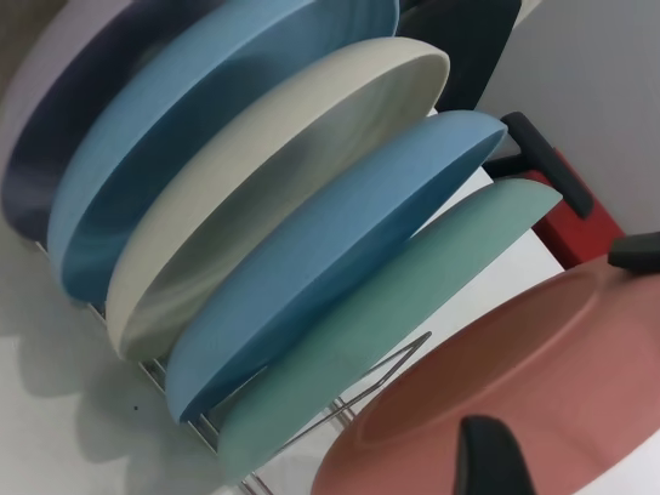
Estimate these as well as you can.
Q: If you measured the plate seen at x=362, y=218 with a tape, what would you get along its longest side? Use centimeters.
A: 18 cm
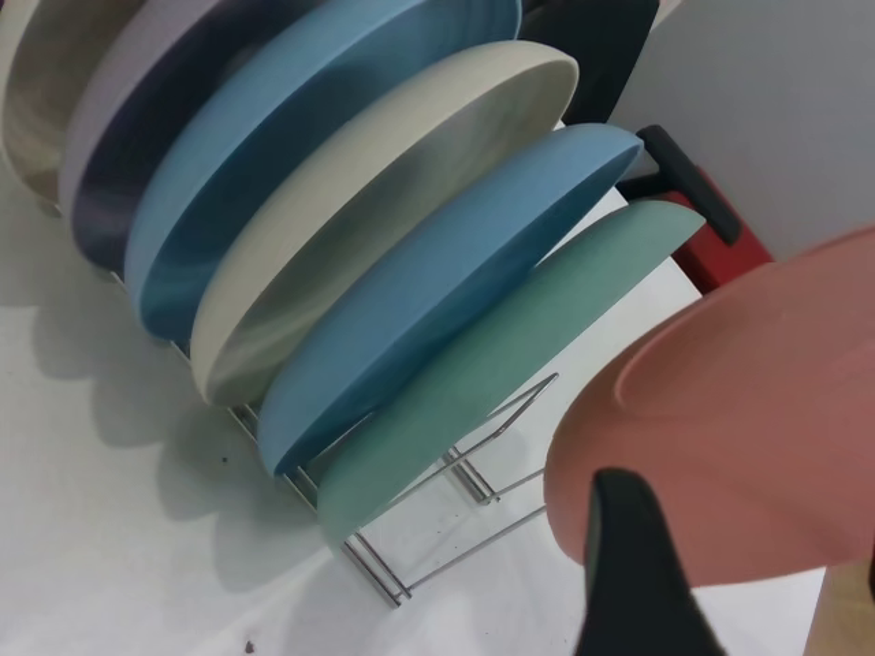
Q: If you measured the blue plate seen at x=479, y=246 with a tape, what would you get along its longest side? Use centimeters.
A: 18 cm
